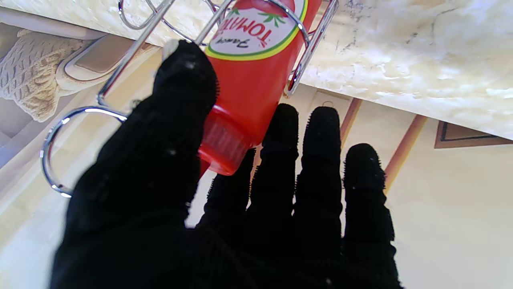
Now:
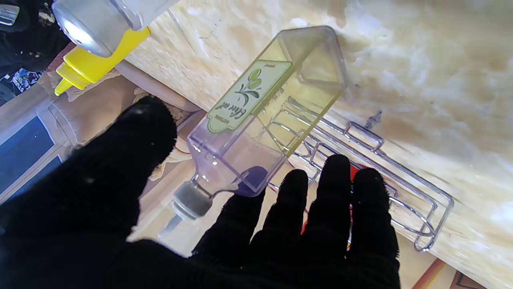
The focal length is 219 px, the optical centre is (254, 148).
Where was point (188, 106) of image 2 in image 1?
[91, 34]
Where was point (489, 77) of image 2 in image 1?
out of view
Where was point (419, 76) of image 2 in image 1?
out of view
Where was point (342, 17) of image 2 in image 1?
out of view
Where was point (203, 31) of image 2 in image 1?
out of view
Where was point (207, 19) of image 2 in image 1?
out of view
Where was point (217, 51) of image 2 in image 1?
out of view
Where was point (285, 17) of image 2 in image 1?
out of view
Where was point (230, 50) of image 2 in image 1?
out of view
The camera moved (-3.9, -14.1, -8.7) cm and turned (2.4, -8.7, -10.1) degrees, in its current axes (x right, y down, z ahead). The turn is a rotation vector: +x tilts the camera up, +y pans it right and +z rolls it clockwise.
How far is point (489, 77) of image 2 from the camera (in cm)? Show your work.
In image 1: out of view, so can't triangulate
Depth ≈ 8.8 cm
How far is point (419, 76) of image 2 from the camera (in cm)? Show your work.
In image 1: out of view, so can't triangulate
Depth ≈ 10.8 cm
